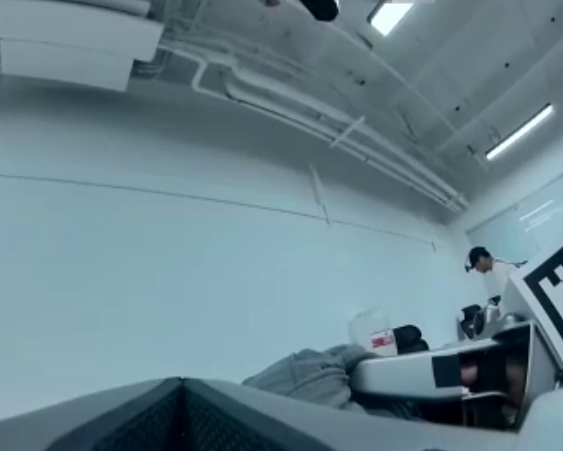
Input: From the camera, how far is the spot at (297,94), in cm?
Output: approximately 196.5 cm
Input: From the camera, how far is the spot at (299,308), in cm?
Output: approximately 176.3 cm
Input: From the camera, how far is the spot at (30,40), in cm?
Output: approximately 89.4 cm
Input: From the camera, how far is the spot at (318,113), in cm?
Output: approximately 229.6 cm
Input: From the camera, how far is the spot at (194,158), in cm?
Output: approximately 184.2 cm
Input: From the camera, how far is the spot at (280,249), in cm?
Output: approximately 190.6 cm
